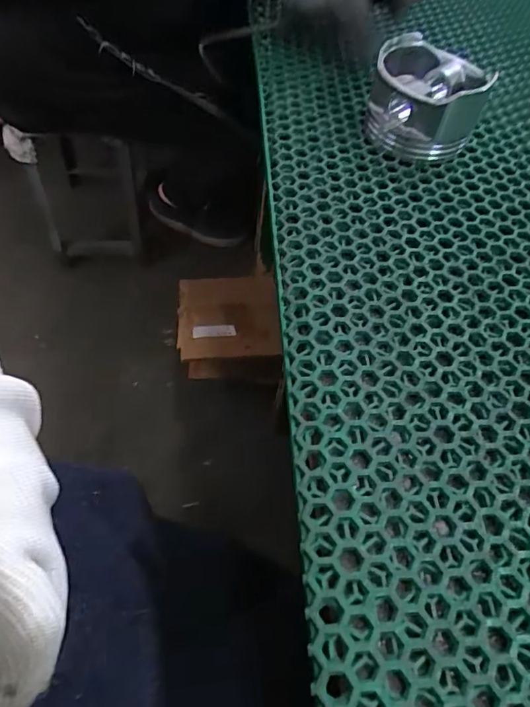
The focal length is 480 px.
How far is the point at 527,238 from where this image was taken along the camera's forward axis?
294 mm

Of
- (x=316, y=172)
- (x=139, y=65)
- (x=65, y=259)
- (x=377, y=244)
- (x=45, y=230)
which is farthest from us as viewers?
(x=65, y=259)

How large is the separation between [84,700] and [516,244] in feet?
1.08

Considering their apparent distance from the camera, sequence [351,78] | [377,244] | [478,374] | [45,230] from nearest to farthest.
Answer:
[478,374]
[377,244]
[351,78]
[45,230]

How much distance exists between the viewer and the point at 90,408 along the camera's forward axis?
39.40 inches

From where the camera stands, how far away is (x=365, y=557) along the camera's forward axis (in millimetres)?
191

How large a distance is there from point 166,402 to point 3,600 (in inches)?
35.14

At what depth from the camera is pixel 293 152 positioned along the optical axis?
1.061 ft

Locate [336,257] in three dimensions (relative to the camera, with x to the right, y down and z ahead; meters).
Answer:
(0.041, -0.055, 0.276)

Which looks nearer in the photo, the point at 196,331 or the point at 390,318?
the point at 390,318

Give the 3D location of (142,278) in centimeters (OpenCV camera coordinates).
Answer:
(-29.7, -18.2, 116.8)

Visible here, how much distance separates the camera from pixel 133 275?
3.830 ft

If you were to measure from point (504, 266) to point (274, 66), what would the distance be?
0.24 metres

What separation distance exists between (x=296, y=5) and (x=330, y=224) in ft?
0.64

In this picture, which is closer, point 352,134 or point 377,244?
point 377,244

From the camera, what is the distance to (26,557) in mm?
131

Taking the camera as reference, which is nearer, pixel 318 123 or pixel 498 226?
pixel 498 226

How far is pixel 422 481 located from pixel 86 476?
10.97 inches

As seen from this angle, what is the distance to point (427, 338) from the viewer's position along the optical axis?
0.25m

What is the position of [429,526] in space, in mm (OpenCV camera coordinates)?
(68, 72, 200)

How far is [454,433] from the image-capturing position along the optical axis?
225 mm

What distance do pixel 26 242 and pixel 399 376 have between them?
1033 mm

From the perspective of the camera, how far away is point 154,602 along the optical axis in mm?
333
